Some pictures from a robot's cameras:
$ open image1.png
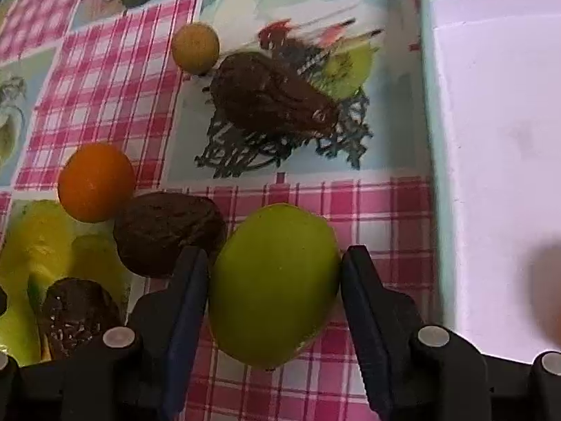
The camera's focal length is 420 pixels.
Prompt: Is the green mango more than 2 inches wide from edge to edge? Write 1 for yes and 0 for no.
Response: 0

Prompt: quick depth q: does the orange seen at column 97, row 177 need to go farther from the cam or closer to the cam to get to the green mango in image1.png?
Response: closer

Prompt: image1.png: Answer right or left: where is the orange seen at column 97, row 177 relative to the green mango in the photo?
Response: left

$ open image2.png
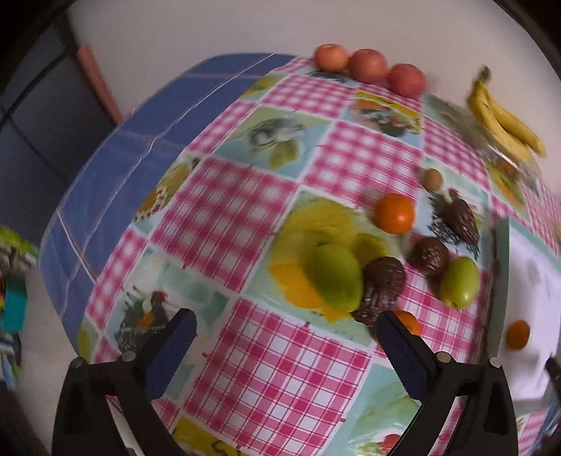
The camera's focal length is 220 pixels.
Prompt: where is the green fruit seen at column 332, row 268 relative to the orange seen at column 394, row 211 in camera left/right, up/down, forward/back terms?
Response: left: 2.4 inches, down: 1.8 inches, back: 0.7 inches

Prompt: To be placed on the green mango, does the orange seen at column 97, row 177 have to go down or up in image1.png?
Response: down

